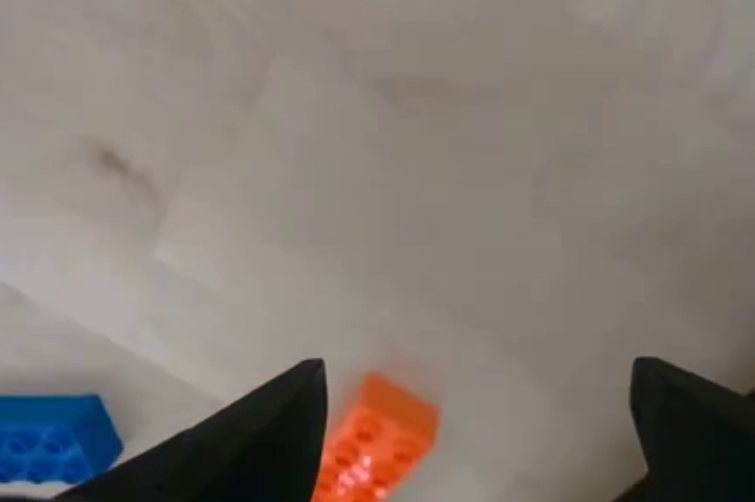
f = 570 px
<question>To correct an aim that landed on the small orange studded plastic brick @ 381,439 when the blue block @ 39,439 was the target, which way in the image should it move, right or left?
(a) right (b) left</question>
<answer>b</answer>
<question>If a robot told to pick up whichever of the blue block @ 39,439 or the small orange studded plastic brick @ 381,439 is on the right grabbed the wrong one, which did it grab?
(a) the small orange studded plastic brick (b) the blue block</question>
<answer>b</answer>
